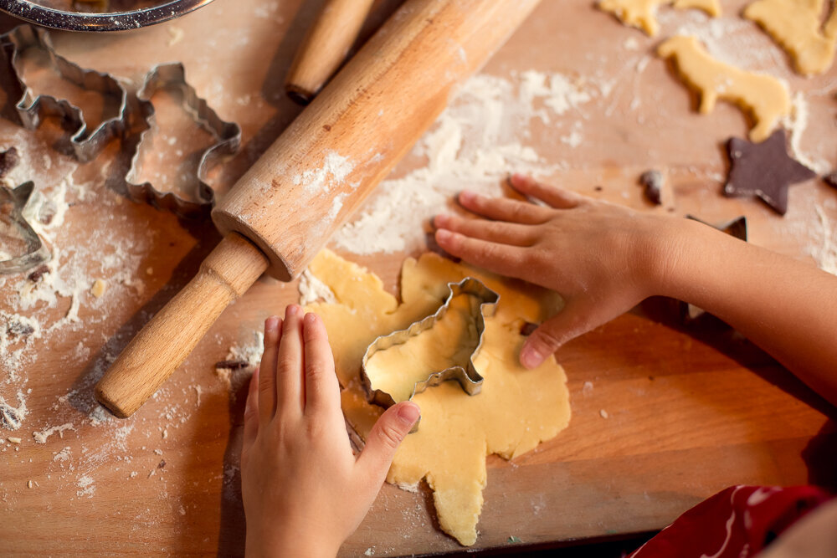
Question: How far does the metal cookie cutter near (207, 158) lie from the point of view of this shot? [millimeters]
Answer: 489

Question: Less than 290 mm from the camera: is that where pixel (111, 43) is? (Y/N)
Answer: N

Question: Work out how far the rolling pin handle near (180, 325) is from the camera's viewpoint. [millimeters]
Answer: 424

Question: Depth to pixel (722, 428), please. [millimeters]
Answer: 480

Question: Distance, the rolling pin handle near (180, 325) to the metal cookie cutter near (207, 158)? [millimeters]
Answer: 112

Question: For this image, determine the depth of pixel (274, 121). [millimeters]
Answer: 522

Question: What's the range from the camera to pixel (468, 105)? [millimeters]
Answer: 541

